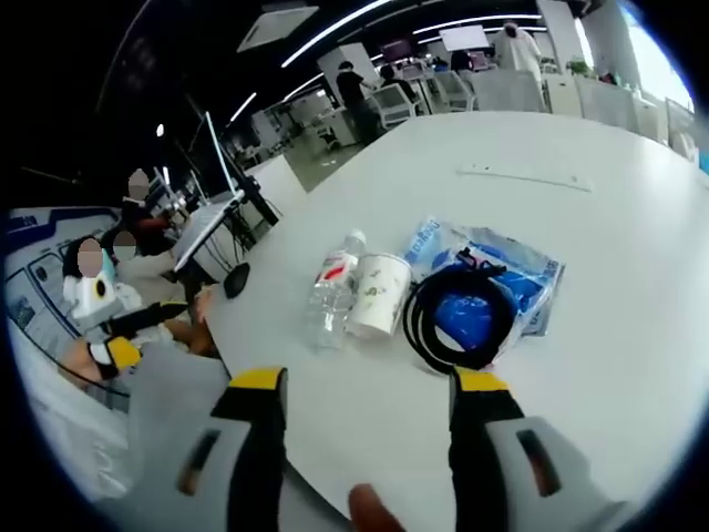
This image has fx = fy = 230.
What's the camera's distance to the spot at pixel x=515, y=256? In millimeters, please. I'd estimate 241 millimeters.
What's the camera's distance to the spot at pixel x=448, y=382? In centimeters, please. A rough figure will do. It's about 20 centimeters away.
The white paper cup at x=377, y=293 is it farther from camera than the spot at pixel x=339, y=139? no
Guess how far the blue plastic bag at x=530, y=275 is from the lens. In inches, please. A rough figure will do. It's about 8 inches away.
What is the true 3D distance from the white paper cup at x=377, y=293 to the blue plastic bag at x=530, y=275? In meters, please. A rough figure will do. Just about 0.16 meters.
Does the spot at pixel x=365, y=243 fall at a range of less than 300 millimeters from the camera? no
